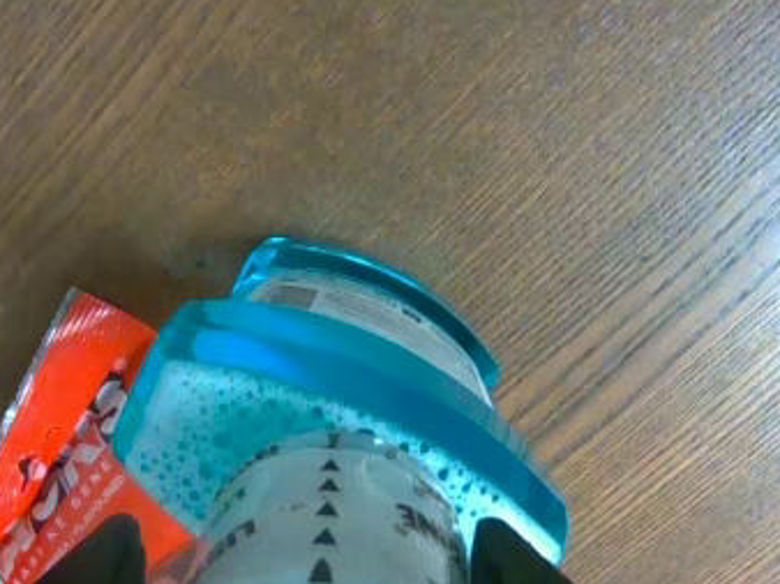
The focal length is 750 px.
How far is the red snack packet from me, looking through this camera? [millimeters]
227
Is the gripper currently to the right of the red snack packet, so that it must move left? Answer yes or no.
Yes.
